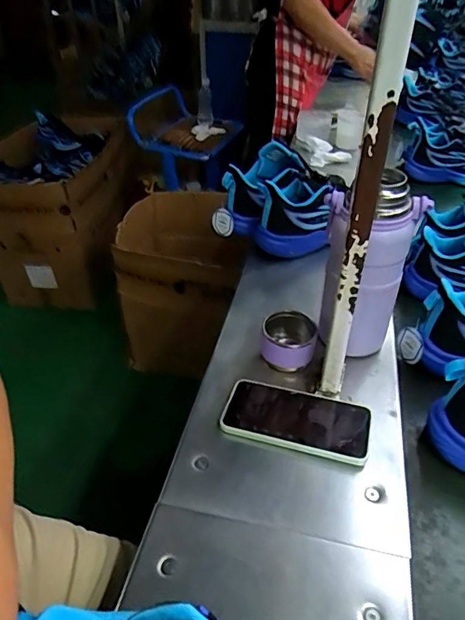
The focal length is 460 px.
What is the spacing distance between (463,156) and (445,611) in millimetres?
969

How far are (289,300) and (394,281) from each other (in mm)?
212

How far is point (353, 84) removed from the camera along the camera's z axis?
5.374 ft

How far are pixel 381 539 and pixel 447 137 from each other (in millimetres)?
948

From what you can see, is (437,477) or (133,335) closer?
(437,477)

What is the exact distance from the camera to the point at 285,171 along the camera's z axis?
0.806 metres

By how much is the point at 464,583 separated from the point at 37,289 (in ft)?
5.211

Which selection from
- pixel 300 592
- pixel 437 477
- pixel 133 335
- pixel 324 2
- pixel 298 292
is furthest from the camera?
pixel 133 335

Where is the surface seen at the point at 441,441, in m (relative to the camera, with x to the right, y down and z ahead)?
(0.230, 0.145, 0.504)

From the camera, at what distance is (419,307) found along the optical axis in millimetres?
766

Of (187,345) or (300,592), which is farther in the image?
(187,345)

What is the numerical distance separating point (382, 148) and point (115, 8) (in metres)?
1.974

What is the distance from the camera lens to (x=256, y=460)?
0.488 metres

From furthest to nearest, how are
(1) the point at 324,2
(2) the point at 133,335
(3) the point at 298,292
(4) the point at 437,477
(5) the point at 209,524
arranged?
(2) the point at 133,335 > (1) the point at 324,2 > (3) the point at 298,292 > (4) the point at 437,477 > (5) the point at 209,524

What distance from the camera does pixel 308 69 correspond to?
1.289m

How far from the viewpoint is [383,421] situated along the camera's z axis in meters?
0.528

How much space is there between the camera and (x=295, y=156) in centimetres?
78.9

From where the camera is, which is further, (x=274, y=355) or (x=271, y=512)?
(x=274, y=355)

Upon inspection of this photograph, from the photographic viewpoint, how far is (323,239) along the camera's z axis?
772 millimetres

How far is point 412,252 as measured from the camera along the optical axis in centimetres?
78.8

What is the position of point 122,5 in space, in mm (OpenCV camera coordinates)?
(-456, -1260, 1894)

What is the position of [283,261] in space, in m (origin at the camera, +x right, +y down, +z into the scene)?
(0.087, -0.084, 0.788)

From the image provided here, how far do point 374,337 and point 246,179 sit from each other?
35.2 centimetres
